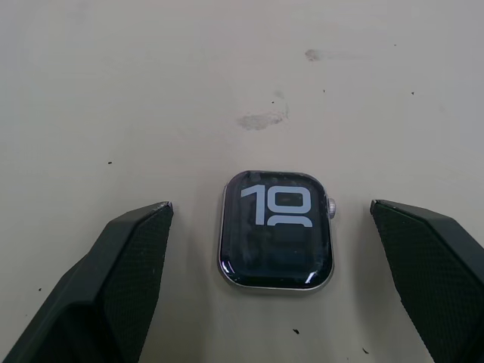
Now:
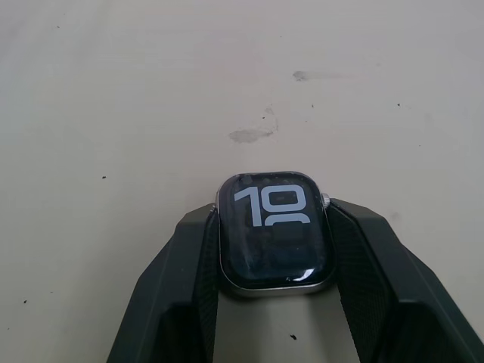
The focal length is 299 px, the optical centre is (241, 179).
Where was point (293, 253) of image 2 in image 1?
moved
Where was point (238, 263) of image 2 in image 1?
moved
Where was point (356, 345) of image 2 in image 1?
on the gripper
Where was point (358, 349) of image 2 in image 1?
on the gripper
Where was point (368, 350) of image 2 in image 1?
on the gripper
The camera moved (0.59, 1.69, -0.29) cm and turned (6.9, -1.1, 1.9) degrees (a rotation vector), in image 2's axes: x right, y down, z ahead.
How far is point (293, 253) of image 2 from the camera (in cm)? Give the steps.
Match in image 1: it moved, so can't triangulate
Depth by eye: about 8.8 cm
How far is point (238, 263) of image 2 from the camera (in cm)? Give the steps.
Match in image 1: it moved, so can't triangulate
Depth by eye: about 8.6 cm
